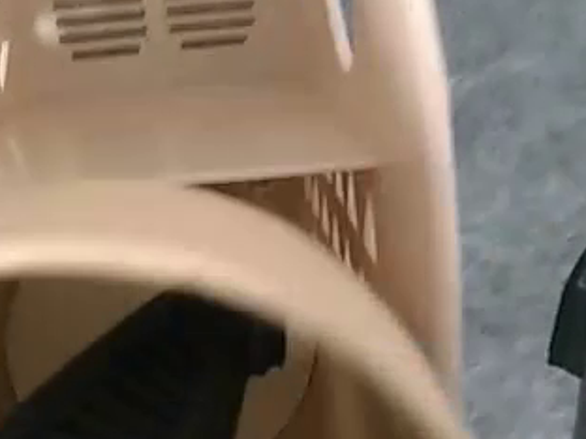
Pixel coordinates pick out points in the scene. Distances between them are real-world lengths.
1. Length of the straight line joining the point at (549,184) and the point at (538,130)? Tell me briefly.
It comes to 1.7 centimetres.
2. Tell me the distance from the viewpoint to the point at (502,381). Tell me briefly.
26.1 centimetres or so.
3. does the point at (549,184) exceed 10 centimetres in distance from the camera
yes
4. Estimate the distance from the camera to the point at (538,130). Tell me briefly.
Close to 23.9 centimetres.
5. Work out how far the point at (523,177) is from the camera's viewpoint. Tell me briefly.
Around 24.3 centimetres.
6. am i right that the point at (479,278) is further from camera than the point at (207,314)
yes
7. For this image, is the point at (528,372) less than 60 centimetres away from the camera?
yes
